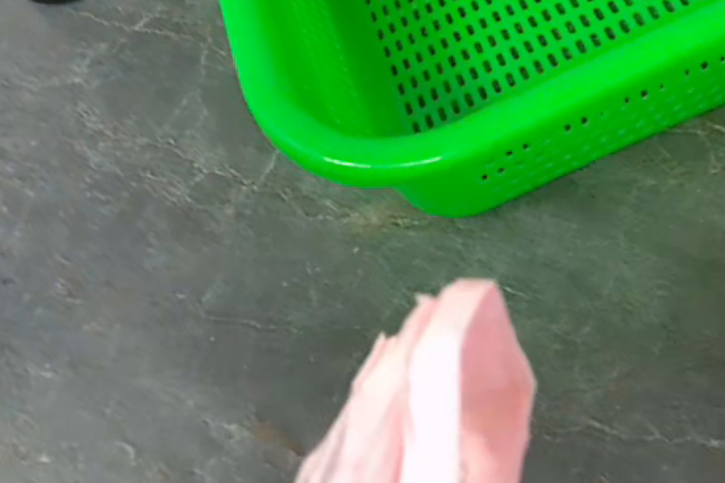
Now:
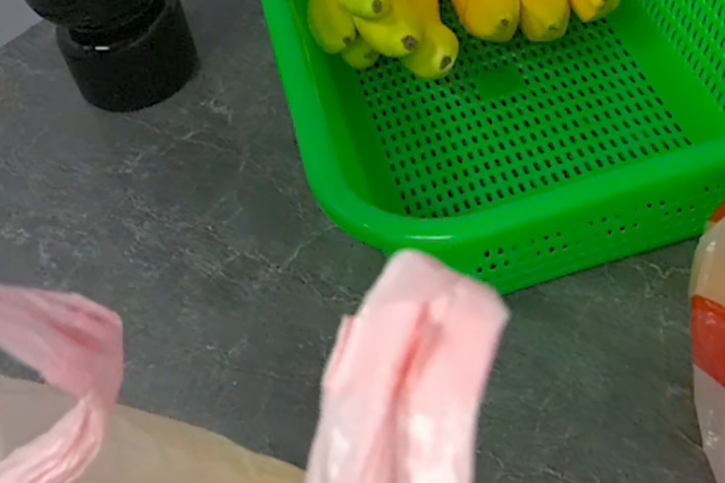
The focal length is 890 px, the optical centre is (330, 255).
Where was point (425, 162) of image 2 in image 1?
[420, 22]
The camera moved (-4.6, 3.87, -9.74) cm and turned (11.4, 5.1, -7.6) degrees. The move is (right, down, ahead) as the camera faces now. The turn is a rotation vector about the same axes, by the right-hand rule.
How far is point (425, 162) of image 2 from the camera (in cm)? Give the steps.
Same point in image 1: (420, 22)
Lens distortion: small, but non-square pixels can throw off triangulation
Depth by eye ≈ 53.9 cm
